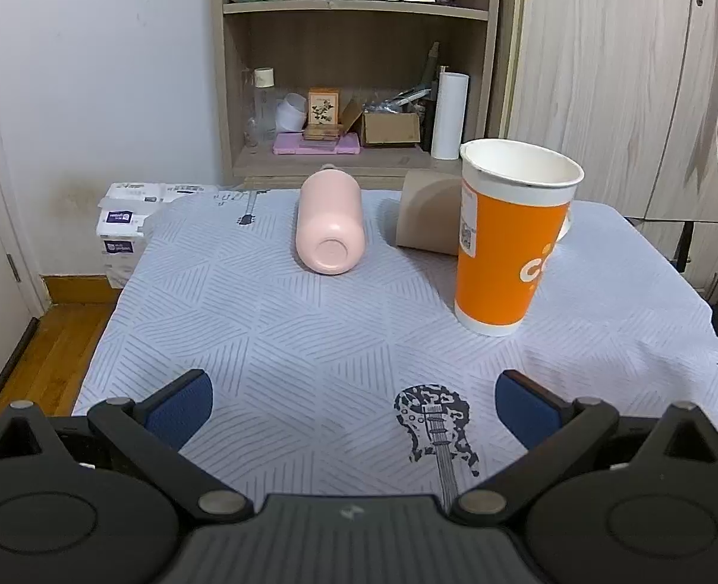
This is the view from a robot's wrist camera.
Query: Which lies at the greater depth: the pink bottle or the surface at column 608, row 141? Don't guess: give none if it isn't shown.
Result: The surface at column 608, row 141.
Query: Do you have the tabletop in sight? Yes or no?
Result: Yes.
Query: I need the depth offset of the surface at column 393, row 23 relative to the surface at column 266, row 568, please. In m, please.
Result: 0.82 m.
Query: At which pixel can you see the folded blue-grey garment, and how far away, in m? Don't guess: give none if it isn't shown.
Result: none
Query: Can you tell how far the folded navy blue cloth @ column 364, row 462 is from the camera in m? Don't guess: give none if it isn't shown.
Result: none
Query: Find the orange cup and give the pixel. Don't guess: give none if it isn't shown.
Result: column 512, row 242
Query: How far off is the surface at column 522, row 349 from whoever took this picture in m?
Result: 0.32 m.
